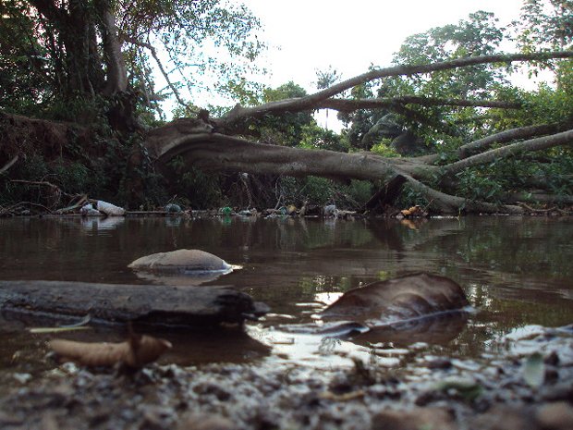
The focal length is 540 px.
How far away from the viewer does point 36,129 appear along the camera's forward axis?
32.0ft

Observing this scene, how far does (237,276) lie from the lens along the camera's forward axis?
7.98 feet

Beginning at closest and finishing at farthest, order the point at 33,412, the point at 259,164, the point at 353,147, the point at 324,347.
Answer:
the point at 33,412 < the point at 324,347 < the point at 259,164 < the point at 353,147

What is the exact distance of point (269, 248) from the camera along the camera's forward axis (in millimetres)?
3828

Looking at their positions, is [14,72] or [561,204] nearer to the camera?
[561,204]

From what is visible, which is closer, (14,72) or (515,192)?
(515,192)

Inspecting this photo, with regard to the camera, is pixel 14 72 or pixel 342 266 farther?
pixel 14 72

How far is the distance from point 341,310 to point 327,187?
11.4 metres

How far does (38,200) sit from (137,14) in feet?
19.7

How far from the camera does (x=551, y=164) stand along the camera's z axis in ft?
32.6

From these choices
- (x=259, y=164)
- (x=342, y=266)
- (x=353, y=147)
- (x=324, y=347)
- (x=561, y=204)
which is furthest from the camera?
(x=353, y=147)

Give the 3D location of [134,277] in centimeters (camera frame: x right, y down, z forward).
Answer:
(-65, 27, 230)

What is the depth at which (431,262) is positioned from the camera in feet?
9.66

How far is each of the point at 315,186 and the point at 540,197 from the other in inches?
199

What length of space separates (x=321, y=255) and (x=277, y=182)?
31.8 feet

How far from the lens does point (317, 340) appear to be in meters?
1.33

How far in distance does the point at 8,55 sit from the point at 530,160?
11.3m

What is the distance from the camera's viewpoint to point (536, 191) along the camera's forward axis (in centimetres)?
975

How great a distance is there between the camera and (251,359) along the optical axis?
1.17 metres

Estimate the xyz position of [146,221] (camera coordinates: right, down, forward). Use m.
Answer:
(-1.95, 0.09, 7.50)

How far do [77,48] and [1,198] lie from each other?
3.56 metres

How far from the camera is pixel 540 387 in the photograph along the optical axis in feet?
2.92

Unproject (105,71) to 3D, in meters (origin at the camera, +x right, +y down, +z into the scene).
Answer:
(-4.11, -3.26, 12.23)
